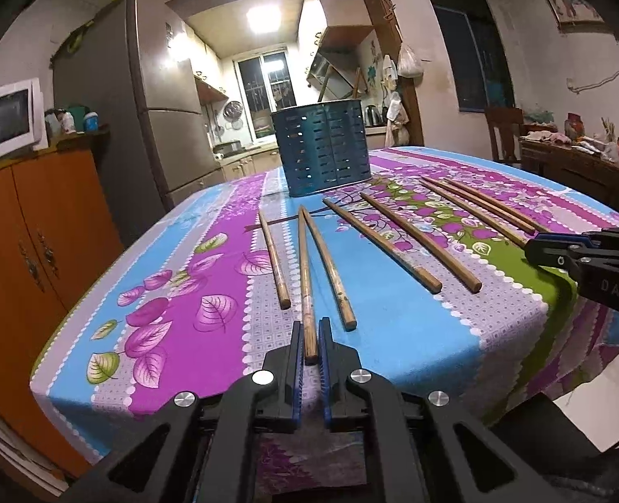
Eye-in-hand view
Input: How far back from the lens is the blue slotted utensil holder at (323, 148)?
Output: roughly 37.0 centimetres
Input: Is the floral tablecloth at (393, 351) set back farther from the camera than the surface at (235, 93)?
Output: no
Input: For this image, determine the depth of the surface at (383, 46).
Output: roughly 134.5 centimetres
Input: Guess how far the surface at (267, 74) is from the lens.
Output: roughly 308.1 centimetres
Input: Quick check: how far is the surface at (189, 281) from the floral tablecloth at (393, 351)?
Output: roughly 18.9 centimetres
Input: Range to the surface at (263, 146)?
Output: roughly 314.1 centimetres
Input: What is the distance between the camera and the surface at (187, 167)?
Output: roughly 100.0 centimetres
